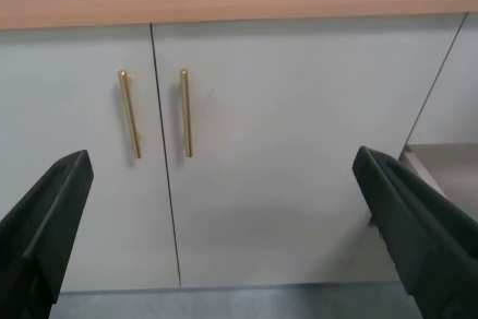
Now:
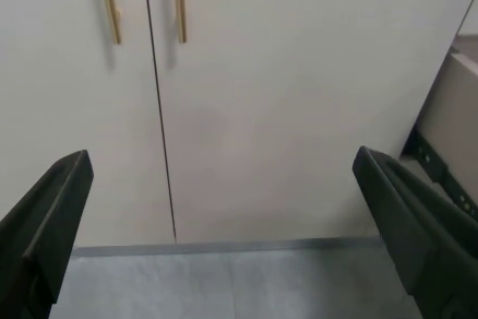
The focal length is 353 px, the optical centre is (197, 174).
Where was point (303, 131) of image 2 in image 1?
[287, 209]
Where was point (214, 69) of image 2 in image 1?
[214, 169]
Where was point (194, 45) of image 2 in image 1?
[199, 157]
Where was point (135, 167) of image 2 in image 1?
[148, 234]
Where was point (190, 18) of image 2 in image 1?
[195, 137]
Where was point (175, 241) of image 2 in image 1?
[179, 285]
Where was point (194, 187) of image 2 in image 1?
[197, 247]
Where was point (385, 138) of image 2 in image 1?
[355, 212]
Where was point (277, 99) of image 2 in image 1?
[265, 188]
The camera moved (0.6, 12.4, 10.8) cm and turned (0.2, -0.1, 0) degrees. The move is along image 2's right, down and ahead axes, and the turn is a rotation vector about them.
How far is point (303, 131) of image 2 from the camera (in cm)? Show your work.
Same point in image 1: (287, 209)
Lens distortion: small
With the camera's turn undone = (287, 209) rotated by (-0.2, 0.1, 0) degrees = (288, 210)
Shift in y = 210 - 131 = 79 px
Pixels from centre = 210 - 174 = 36 px
Depth = (focal length * move down - pixels from centre * move ahead) / shift = (353 * 12.4 - 36 * 10.8) / 79 = (4377.2 - 388.8) / 79 = 3988.4 / 79 = 50.5 cm
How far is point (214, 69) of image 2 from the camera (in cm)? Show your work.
Same point in image 1: (214, 169)
Lens distortion: small
With the camera's turn undone = (214, 169) rotated by (-0.2, 0.1, 0) degrees = (215, 170)
Shift in y = 170 - 69 = 101 px
Pixels from centre = 170 - 174 = -4 px
Depth = (focal length * move down - pixels from centre * move ahead) / shift = (353 * 12.4 - (-4) * 10.8) / 101 = (4377.2 - (-43.2)) / 101 = 4420.4 / 101 = 43.8 cm
